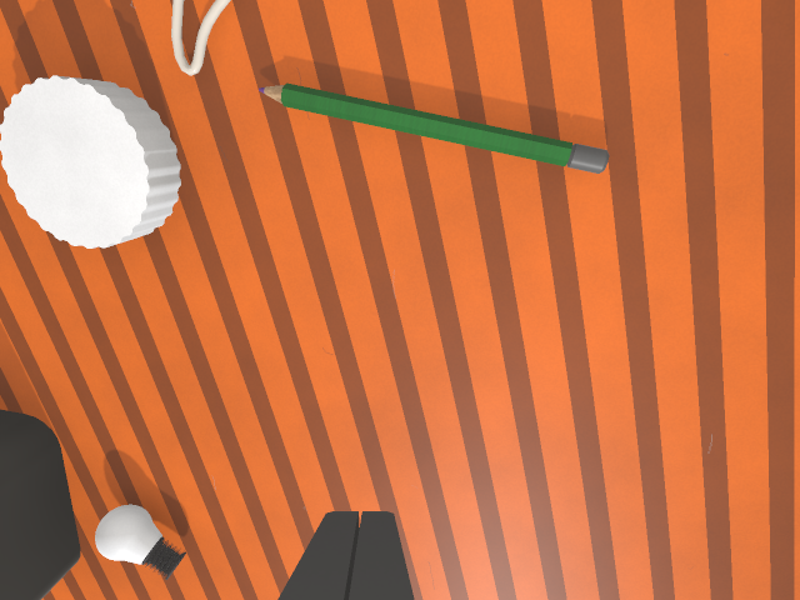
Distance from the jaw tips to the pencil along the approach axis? 73 mm
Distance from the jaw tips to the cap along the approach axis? 82 mm
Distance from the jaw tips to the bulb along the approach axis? 103 mm
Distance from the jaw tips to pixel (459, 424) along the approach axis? 90 mm
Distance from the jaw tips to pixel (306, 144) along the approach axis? 88 mm
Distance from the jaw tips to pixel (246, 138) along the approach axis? 91 mm
